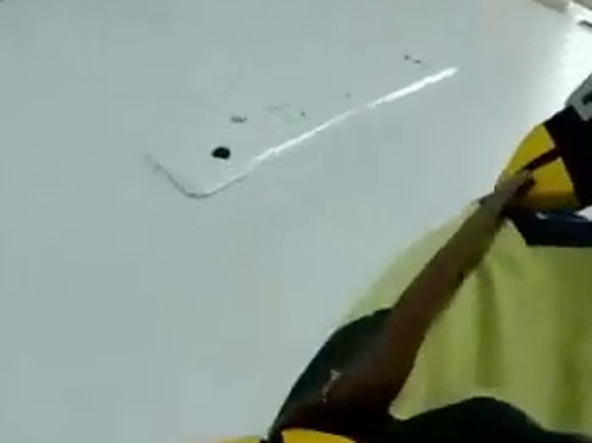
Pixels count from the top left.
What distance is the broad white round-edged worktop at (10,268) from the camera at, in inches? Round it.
6 in.

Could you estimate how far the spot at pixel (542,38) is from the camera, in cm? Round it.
56 cm.

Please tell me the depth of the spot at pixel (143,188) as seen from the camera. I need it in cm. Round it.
20 cm.

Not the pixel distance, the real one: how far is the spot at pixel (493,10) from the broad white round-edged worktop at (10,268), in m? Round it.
0.78 m.

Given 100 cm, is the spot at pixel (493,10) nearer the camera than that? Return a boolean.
True

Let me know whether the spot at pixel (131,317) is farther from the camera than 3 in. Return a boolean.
True

